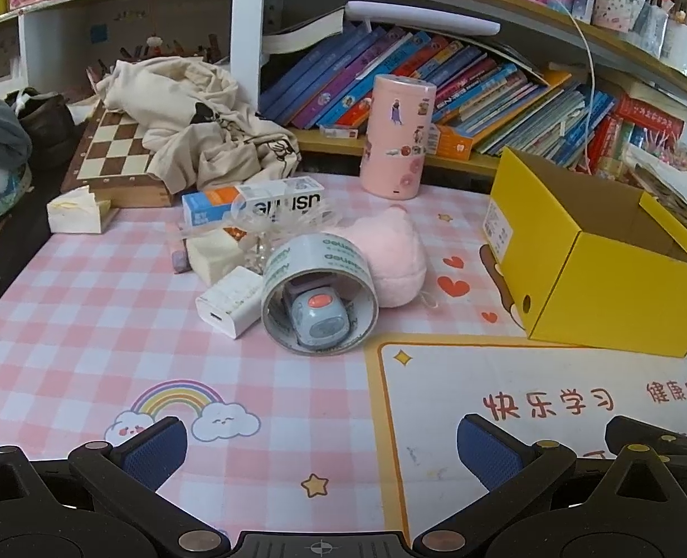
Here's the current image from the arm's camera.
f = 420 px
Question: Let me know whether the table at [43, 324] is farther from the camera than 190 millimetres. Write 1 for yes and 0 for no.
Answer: 1

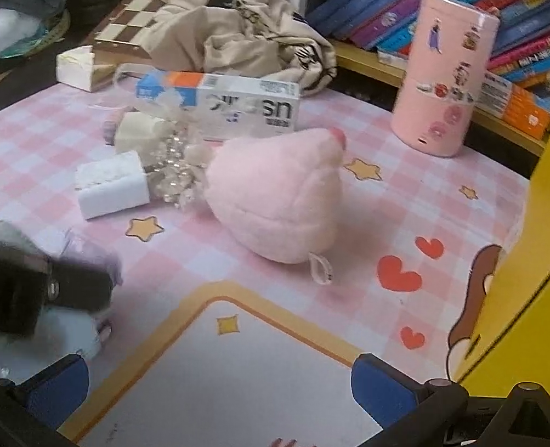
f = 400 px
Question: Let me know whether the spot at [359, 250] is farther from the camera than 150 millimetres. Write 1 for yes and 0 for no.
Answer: 1

